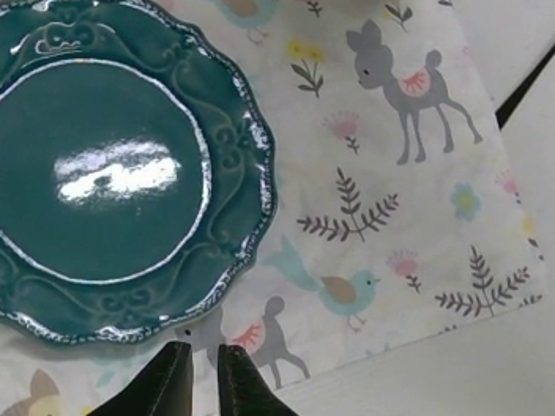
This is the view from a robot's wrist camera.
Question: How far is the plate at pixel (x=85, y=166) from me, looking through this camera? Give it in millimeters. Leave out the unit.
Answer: 352

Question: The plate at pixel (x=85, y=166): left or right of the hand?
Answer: left

